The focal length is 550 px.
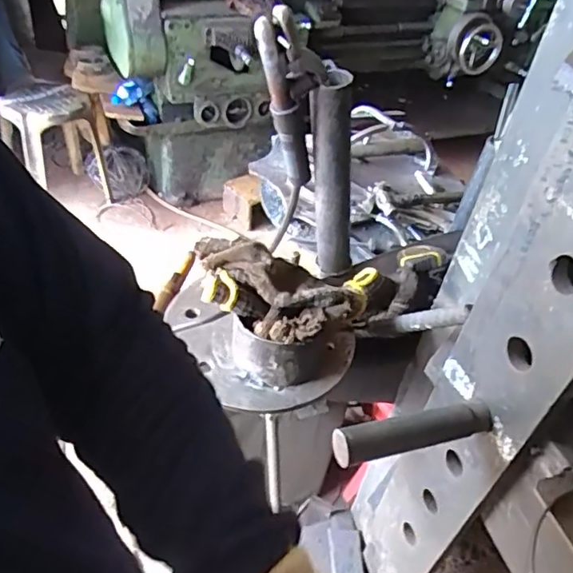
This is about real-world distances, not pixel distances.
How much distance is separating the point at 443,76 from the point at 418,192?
1668mm

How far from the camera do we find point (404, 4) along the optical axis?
2239 mm

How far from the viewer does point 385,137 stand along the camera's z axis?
112.5 centimetres

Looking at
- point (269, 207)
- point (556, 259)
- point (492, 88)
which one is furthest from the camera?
point (492, 88)

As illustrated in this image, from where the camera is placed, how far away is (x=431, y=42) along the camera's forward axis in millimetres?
2290

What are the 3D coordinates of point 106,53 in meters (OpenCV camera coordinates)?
(-0.712, -0.921, 2.179)

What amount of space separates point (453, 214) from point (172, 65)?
1359mm

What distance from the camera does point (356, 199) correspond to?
1.004 metres

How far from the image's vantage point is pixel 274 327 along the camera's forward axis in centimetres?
58.8

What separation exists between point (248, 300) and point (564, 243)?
323 mm

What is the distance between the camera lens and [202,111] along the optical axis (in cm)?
212.3

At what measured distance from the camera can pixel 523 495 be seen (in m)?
0.544

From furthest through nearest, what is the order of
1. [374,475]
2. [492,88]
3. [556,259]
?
[492,88] > [374,475] > [556,259]

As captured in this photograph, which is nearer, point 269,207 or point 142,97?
point 269,207

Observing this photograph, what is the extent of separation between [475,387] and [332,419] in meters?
0.582

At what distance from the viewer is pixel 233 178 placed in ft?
7.557

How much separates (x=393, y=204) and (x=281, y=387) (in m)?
0.452

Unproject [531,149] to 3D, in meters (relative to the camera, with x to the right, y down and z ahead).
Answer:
(0.240, -0.134, 0.542)

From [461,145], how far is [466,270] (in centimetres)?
211.2

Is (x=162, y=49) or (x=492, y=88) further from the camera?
(x=492, y=88)

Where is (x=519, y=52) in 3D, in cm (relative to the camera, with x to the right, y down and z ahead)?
(95.5, -96.1, 228.0)

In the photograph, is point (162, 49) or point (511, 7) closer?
point (162, 49)

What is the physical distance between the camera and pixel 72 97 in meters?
2.224
